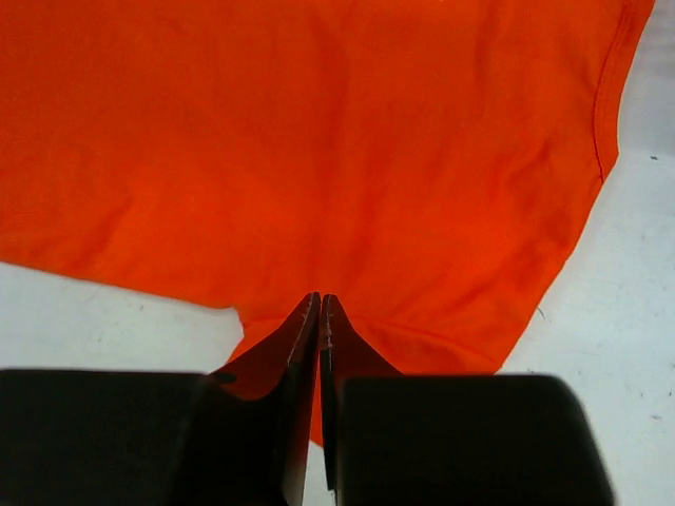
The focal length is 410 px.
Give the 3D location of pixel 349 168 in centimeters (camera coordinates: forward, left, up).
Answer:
(27.9, -0.8, 6.2)

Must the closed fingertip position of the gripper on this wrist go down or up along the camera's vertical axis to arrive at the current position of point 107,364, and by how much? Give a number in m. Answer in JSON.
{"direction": "down", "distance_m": 0.062}

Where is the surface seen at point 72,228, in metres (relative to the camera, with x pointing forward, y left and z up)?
(0.296, 0.192, 0.023)

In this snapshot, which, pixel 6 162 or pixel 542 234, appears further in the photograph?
pixel 6 162

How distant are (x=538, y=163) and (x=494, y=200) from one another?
0.04 m

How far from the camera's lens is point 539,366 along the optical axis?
28.2 centimetres

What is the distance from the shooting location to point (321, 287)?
11.36 inches

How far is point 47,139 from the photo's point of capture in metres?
0.29

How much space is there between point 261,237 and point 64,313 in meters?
0.16

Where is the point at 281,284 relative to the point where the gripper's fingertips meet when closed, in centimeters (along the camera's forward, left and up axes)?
(14.1, 3.3, -0.1)

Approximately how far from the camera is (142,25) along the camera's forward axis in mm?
280

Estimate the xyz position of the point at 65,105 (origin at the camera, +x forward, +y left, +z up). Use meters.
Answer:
(0.290, 0.193, 0.109)

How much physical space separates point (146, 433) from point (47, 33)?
0.36 meters

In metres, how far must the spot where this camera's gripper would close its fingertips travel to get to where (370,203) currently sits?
0.14

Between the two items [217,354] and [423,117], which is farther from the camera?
[217,354]

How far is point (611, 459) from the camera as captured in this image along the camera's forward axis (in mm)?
283

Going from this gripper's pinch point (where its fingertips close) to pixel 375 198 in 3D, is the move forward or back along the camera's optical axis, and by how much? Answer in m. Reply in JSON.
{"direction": "forward", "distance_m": 0.131}

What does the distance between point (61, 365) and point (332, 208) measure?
0.781 feet

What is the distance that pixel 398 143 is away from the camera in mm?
276

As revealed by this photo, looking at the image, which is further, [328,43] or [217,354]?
[217,354]

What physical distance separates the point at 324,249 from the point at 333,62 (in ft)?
0.41

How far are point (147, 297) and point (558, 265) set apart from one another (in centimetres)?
28.8

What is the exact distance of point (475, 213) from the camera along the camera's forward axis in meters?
0.28

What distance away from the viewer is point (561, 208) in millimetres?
268

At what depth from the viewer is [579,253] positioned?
273 millimetres
